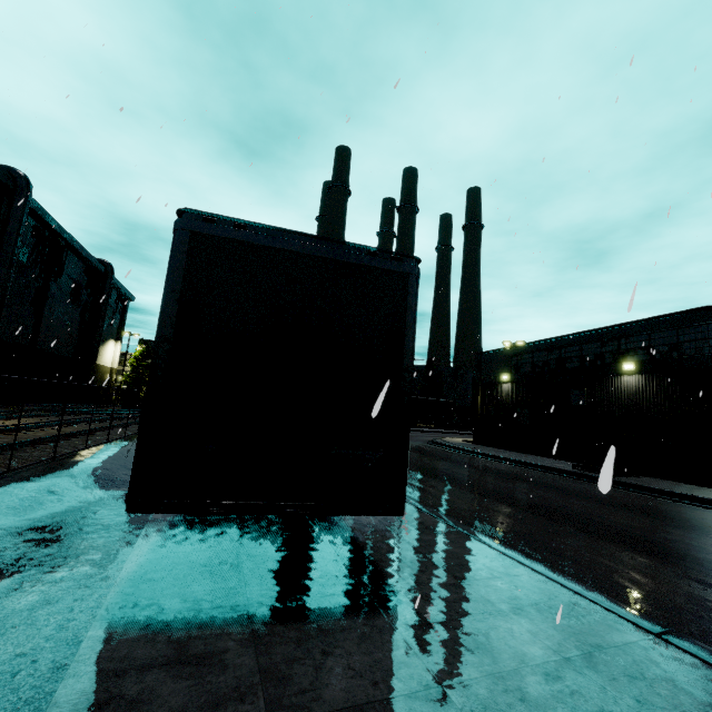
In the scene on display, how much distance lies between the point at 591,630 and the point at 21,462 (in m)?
11.9

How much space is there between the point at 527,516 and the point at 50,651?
898cm

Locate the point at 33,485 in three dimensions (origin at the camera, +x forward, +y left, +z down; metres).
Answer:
(7.46, 6.75, 2.72)

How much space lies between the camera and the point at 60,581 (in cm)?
441

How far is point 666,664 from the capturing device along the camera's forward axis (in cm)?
307

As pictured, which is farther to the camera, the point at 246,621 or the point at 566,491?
the point at 566,491

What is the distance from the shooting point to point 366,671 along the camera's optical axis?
2.68m

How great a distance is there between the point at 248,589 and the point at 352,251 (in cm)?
374

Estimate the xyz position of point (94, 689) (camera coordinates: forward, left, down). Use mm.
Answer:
(2312, 1702, 2164)

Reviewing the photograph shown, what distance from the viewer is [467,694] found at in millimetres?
2541

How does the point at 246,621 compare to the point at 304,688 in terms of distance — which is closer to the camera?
the point at 304,688

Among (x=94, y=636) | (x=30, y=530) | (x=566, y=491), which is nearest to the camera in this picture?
(x=94, y=636)

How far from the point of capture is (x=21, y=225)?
24.6 metres

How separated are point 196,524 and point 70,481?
4.91 metres

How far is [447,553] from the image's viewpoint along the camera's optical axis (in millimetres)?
5180

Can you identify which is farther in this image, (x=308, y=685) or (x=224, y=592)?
(x=224, y=592)

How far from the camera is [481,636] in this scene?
324 centimetres

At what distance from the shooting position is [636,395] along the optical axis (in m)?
18.5

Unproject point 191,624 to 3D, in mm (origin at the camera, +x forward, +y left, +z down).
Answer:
(3053, 1407, 2304)

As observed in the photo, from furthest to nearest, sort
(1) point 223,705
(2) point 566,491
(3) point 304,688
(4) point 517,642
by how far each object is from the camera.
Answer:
(2) point 566,491 > (4) point 517,642 > (3) point 304,688 > (1) point 223,705

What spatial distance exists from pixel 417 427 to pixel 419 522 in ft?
175

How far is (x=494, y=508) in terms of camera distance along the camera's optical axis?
9.23 meters

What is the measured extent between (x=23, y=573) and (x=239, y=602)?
10.8 feet
